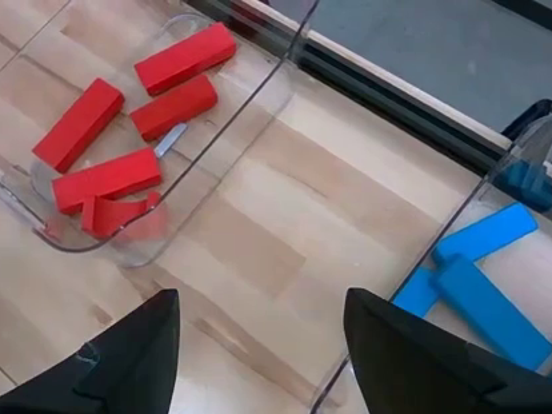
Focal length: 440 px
From this camera angle, which side of the blue rectangular block @ (490, 234) should you search to find the red rectangular block @ (190, 99): left or right? Format: JSON
Answer: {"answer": "left"}
Which sits closer to the frame's right border: the red rectangular block @ (190, 99) or the blue rectangular block @ (490, 234)? Format: JSON
Answer: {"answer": "the blue rectangular block"}
In top-left-origin pixel coordinates, would checking whether the y of the blue rectangular block @ (490, 234) exceeds the y of the red rectangular block @ (190, 99) return true? Format: JSON
Answer: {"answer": "yes"}
